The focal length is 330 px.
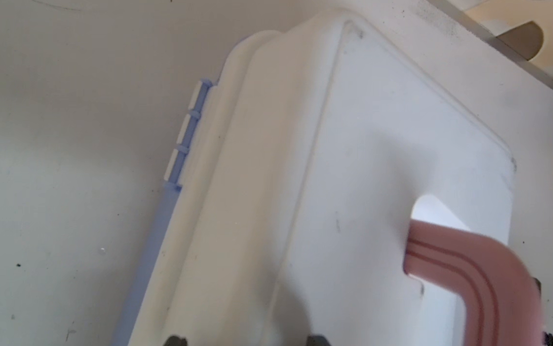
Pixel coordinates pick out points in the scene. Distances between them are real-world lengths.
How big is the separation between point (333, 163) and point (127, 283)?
151mm

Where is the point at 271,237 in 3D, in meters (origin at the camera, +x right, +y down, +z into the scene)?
(-0.002, 0.015, 0.083)

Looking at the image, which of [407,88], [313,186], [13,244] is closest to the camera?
[313,186]

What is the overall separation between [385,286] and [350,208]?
2.8 cm

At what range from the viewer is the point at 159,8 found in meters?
0.202

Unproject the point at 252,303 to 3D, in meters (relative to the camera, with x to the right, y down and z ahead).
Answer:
(-0.006, 0.030, 0.079)

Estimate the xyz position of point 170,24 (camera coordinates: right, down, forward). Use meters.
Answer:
(-0.069, -0.091, 0.206)

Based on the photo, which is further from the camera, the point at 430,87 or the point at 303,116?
the point at 430,87

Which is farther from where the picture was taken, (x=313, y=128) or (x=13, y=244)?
(x=13, y=244)

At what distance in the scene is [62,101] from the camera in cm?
16.9

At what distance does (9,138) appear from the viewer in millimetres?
155

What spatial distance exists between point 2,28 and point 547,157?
645 mm

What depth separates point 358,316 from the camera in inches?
3.88

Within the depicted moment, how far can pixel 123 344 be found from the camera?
18.1 centimetres

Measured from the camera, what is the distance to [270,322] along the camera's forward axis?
8.1 cm

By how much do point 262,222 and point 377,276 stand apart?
0.044 meters

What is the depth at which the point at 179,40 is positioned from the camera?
0.209 metres

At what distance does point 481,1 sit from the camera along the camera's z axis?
1.354 feet

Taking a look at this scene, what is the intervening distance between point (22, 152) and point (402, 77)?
0.595 feet

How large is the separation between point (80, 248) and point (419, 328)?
167 millimetres

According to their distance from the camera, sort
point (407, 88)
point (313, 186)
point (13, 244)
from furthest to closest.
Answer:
1. point (13, 244)
2. point (407, 88)
3. point (313, 186)

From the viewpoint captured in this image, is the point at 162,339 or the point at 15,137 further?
the point at 15,137

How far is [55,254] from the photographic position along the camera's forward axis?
16.5cm
